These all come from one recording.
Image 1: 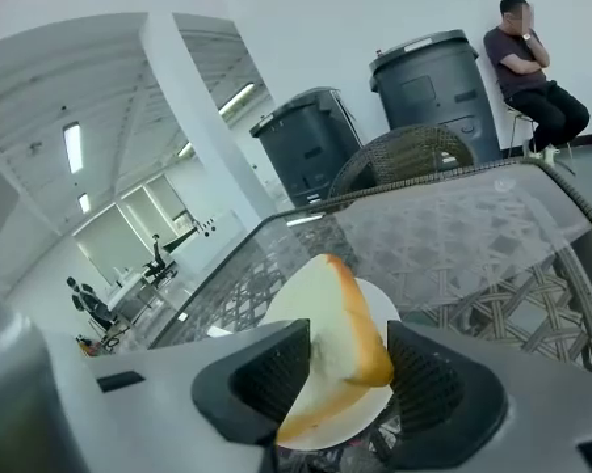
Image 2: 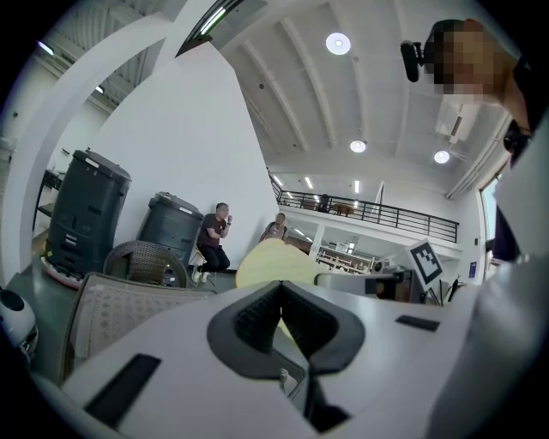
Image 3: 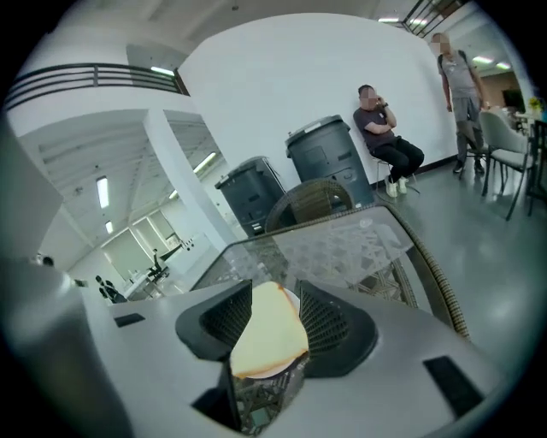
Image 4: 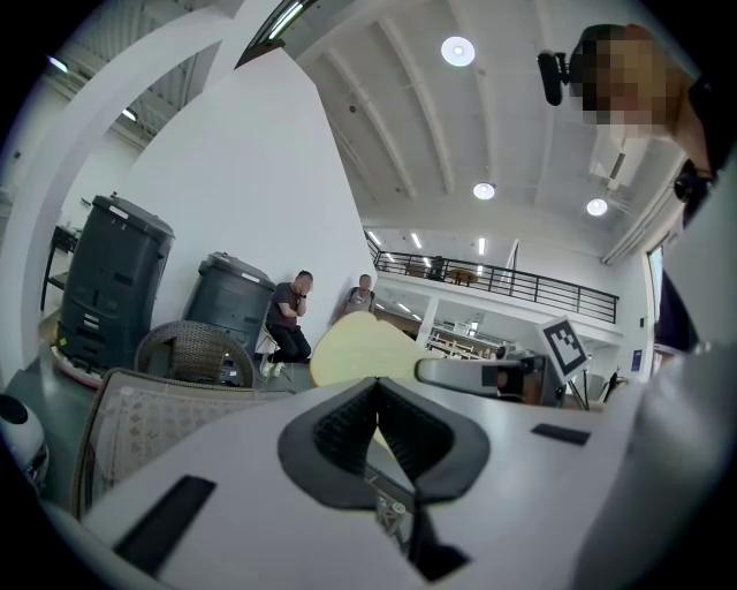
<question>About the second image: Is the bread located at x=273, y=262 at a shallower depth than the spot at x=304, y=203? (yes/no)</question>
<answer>yes</answer>
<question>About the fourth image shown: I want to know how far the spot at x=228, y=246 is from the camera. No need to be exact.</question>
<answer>1.46 meters</answer>
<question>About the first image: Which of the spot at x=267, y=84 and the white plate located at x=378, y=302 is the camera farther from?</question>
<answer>the spot at x=267, y=84</answer>
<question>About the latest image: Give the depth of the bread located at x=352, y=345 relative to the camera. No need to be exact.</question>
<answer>0.17 meters</answer>
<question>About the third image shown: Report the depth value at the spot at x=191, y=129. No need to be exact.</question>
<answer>2.18 meters</answer>
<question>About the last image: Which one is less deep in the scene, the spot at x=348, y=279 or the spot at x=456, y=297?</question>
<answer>the spot at x=348, y=279</answer>
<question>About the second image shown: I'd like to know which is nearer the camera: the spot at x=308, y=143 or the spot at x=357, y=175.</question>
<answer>the spot at x=357, y=175</answer>
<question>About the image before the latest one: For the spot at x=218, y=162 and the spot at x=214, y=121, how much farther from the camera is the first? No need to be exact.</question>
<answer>2.68 meters</answer>
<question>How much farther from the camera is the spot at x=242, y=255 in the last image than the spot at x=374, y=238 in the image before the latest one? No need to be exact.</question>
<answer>1.38 meters</answer>
